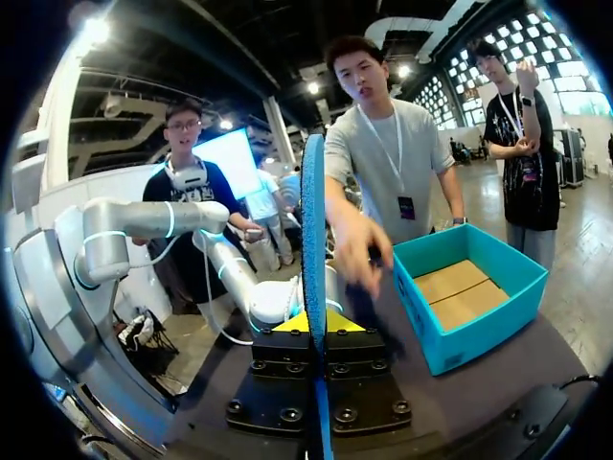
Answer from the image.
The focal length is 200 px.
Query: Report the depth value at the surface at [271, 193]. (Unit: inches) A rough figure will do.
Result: 107 in
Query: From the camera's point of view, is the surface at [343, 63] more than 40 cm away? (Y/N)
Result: Y
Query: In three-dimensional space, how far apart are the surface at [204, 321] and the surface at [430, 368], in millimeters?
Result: 2585 mm
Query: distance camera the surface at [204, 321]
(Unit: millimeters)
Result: 2078 mm
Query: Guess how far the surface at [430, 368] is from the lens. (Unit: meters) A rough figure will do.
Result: 0.30 m
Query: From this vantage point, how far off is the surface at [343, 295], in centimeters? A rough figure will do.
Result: 67 cm
